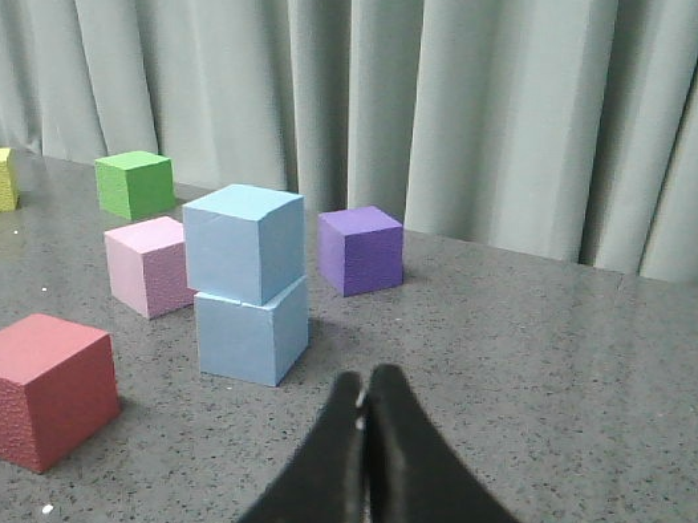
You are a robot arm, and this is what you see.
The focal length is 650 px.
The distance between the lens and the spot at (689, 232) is 612 millimeters.
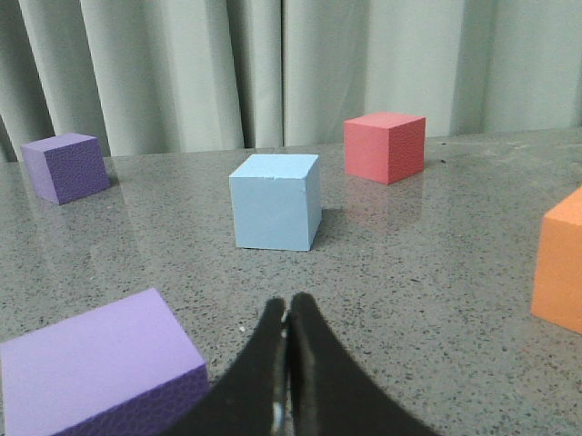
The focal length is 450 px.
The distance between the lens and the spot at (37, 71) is 659 millimeters.
